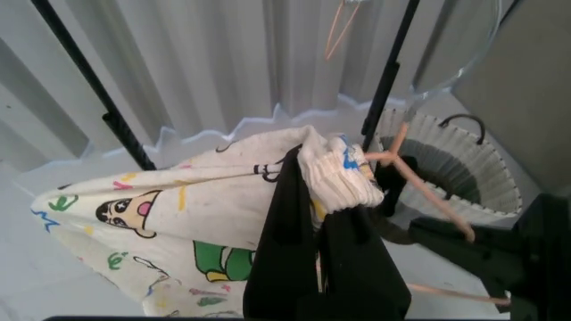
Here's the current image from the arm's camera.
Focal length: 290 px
Q: The spot at (401, 99) vs the spot at (35, 292): is the first one farther from the camera? (yes/no)
A: yes
Q: Which is nearer in depth, the spot at (63, 78) or the spot at (484, 85)?
A: spot at (63, 78)
Q: camera to the spot at (262, 102) distance pls
Use meters.
A: 1.48
